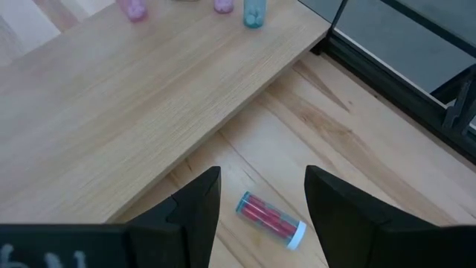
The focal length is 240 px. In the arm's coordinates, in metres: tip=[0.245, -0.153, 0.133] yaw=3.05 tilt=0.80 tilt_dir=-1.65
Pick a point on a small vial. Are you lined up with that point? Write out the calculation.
Small vial: at (255, 209)
Spot straight below the gripper: (255, 213)
Offset right in the image: about 0.001 m
Offset up in the image: about 0.003 m
Image right, in the arm's axes = (cos(yaw), sin(yaw)) = (cos(3.05), sin(3.05)) = (-0.996, 0.091)
Image up, in the arm's axes = (-sin(yaw), cos(yaw)) = (-0.091, -0.996)
Move = offset right * image right + offset up * image up = 0.001 * (-0.996, 0.091) + 0.003 * (-0.091, -0.996) = (-0.001, -0.003) m
Target = tip + move = (0.245, -0.153) + (-0.001, -0.003) = (0.244, -0.156) m
Distance to move = sqrt((-0.001)^2 + (-0.003)^2) = 0.003 m
Lined up (within 0.02 m)? 0.003 < 0.02, so yes
